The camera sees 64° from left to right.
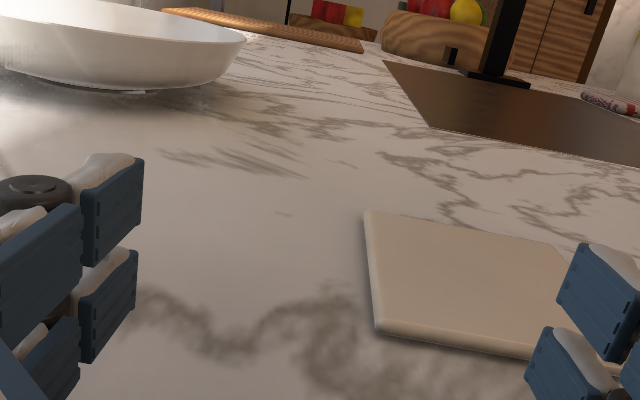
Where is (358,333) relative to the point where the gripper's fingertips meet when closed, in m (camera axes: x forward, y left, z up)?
(0.073, -0.009, -0.036)

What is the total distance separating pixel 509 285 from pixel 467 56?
1460 millimetres

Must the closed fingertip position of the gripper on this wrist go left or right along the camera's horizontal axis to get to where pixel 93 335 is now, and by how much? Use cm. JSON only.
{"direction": "left", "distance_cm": 6.3}

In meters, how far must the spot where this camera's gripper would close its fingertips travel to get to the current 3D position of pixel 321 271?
0.118

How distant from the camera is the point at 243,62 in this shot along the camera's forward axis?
0.900 metres

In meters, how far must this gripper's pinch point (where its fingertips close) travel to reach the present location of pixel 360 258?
0.140

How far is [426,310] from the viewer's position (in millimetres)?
233

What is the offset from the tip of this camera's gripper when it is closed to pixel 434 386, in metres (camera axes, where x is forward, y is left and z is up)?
(0.051, -0.036, -0.051)

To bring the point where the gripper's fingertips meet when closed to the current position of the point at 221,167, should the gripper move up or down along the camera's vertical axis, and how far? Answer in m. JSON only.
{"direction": "up", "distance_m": 0.046}

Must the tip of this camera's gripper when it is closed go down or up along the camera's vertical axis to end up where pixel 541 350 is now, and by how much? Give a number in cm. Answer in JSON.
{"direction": "down", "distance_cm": 2.3}

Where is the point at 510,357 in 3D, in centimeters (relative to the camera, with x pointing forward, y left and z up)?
(22.5, -8.4, -7.0)

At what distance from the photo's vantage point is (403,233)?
31.0 cm

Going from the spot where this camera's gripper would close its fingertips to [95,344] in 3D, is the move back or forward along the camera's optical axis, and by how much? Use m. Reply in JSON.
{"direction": "back", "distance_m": 0.020}

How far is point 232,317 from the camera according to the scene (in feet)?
0.702

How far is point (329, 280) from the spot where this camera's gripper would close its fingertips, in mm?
112

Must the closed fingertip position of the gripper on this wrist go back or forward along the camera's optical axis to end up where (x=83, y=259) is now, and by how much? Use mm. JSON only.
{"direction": "back", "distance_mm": 30}

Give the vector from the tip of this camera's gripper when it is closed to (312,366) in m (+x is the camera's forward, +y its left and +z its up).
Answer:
(0.048, 0.011, -0.042)

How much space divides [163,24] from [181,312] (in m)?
0.585

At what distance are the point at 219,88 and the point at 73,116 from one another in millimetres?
246

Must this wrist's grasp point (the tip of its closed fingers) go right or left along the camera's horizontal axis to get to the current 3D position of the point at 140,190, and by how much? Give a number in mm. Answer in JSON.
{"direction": "left", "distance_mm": 56}
